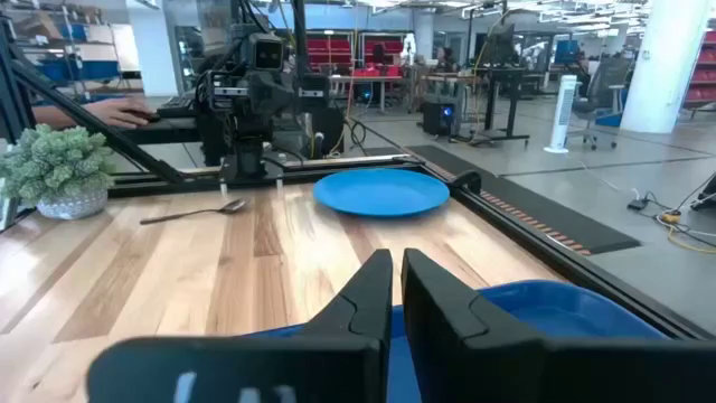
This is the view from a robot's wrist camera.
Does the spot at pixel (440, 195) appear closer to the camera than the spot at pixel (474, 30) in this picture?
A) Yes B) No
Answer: A
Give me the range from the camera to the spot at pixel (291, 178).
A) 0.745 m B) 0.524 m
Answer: A
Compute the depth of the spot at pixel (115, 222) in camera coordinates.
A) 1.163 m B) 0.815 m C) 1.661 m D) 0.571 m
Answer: D
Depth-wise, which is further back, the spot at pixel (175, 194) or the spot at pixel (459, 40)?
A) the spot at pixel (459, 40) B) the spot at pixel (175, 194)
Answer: A
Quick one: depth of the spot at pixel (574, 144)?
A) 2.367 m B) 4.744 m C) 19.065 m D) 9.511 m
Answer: B
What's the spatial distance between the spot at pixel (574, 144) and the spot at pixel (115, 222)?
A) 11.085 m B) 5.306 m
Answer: B
